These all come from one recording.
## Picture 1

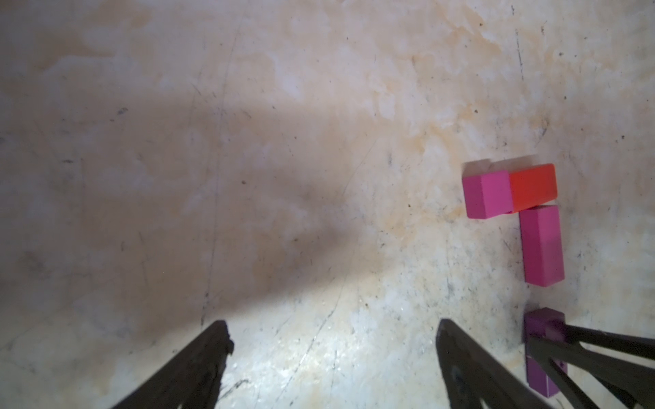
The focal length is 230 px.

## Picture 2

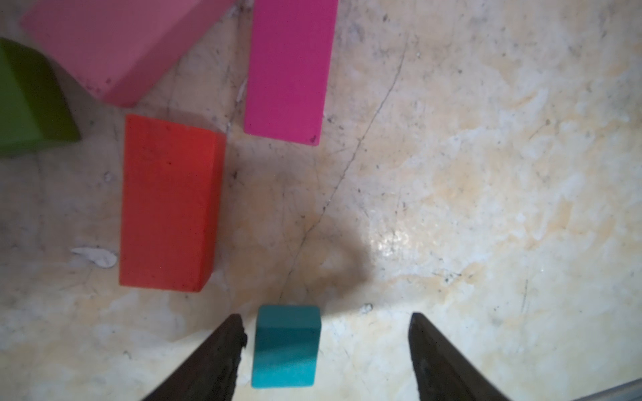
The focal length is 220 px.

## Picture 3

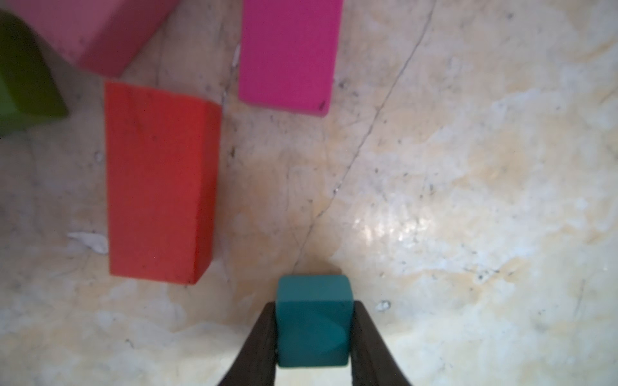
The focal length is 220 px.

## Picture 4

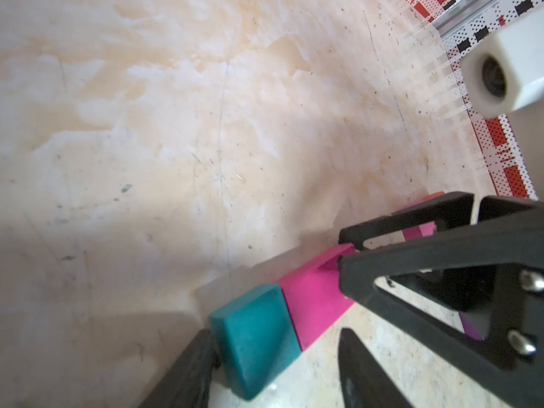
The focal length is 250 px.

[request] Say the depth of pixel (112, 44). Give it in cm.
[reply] 10.5 cm
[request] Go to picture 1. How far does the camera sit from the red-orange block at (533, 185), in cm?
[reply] 18.2 cm
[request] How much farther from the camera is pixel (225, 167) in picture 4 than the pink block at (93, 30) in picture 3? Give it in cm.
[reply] 6.4 cm
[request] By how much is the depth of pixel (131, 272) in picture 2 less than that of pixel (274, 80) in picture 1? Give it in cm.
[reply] 4.2 cm
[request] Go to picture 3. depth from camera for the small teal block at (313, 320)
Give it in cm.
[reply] 8.3 cm
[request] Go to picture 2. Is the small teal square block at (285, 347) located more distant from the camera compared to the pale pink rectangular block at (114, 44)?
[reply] Yep
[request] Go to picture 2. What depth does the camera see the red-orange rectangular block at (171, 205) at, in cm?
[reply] 8.2 cm
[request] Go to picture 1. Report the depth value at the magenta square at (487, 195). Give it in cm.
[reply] 16.3 cm
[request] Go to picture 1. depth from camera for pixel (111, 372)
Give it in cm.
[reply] 9.9 cm
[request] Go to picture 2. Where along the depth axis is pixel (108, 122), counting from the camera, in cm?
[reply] 8.7 cm
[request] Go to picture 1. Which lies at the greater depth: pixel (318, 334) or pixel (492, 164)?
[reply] Pixel (492, 164)
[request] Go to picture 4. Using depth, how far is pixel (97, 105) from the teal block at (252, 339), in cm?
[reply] 10.4 cm
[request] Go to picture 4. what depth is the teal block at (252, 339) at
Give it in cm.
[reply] 9.5 cm
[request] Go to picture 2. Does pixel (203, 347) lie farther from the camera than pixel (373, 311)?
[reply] Nope
